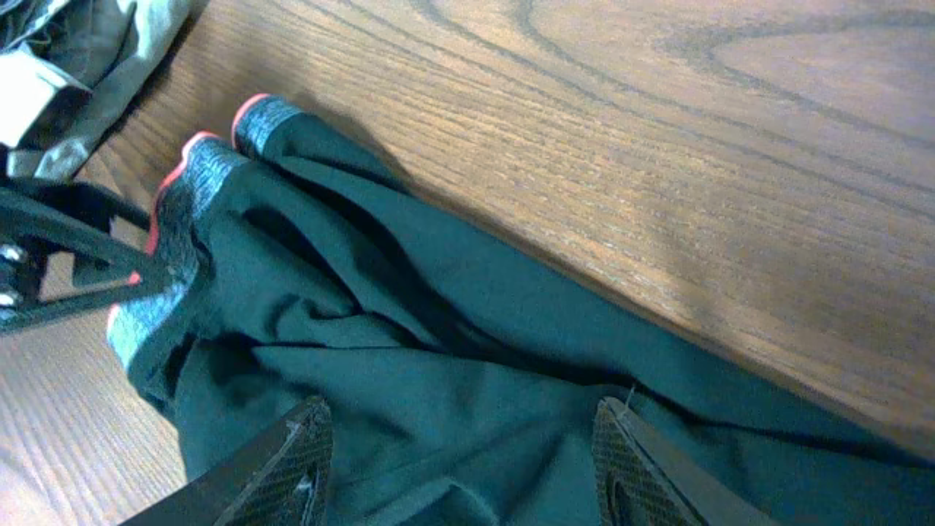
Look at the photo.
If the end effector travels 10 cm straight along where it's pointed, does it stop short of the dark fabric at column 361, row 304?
yes
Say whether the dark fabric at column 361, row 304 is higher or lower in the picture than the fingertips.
The dark fabric at column 361, row 304 is higher in the picture.
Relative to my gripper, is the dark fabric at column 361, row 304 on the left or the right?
Pretty sure it's left.
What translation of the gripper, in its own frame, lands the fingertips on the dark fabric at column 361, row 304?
It's 5.3 cm left, 5.0 cm down and 14.0 cm forward.
